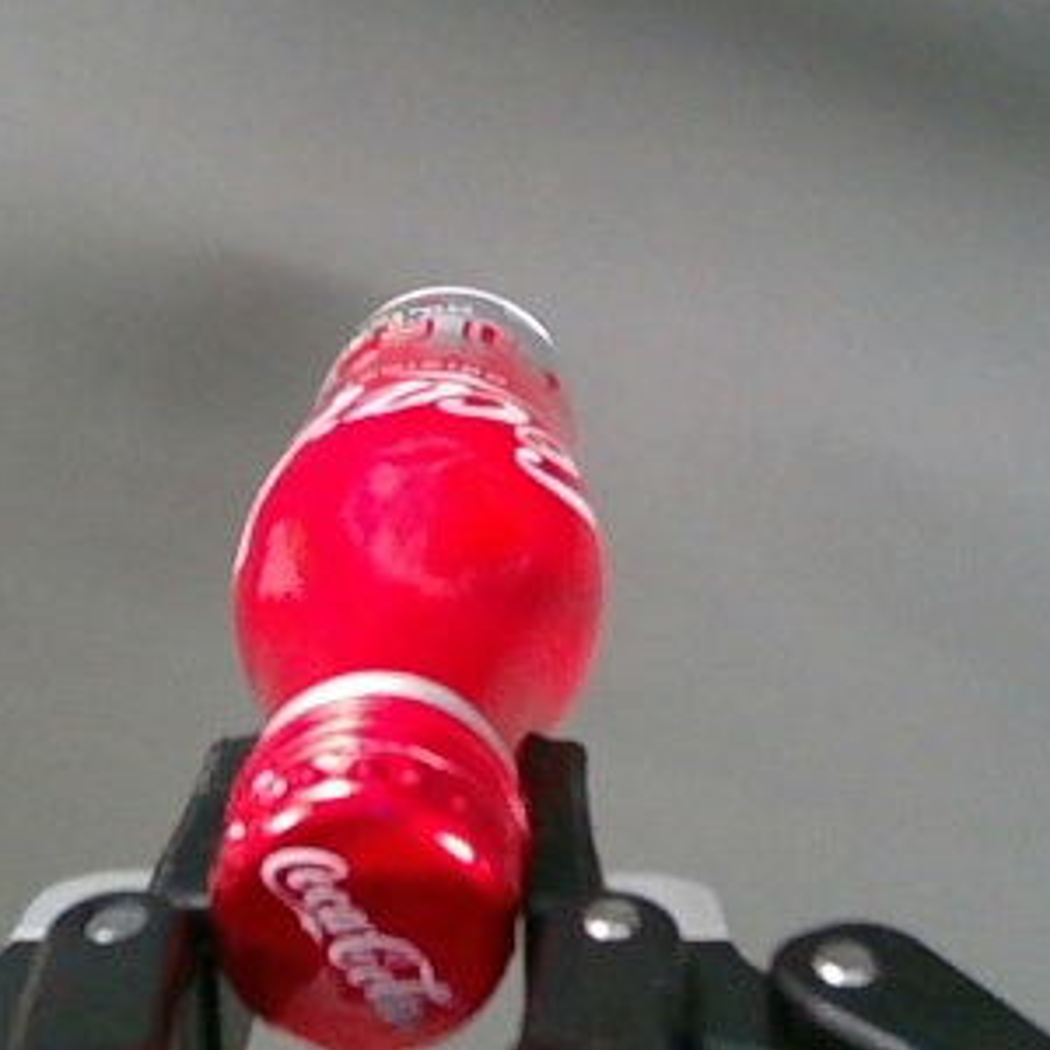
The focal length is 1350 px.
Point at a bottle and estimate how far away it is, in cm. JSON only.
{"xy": [421, 561], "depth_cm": 16.0}
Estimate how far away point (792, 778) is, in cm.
48.3
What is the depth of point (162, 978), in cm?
10.7
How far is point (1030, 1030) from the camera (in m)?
0.093
